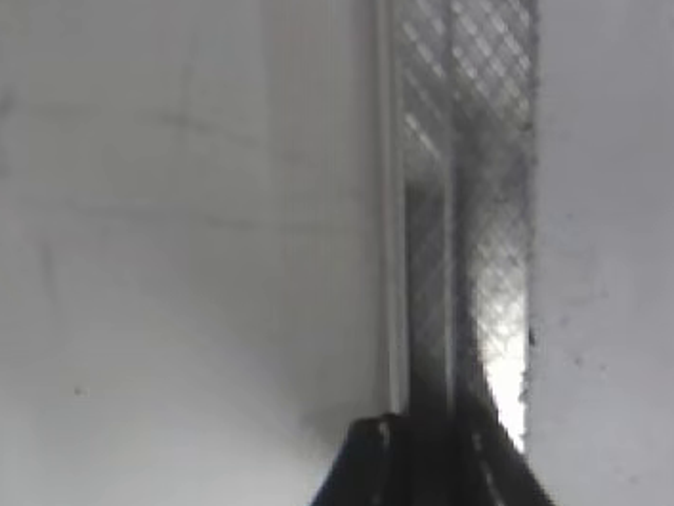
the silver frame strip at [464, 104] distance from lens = 11 cm
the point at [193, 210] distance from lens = 11 cm
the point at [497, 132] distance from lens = 11 cm
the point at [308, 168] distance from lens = 11 cm
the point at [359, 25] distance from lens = 11 cm
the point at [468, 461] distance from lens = 10 cm
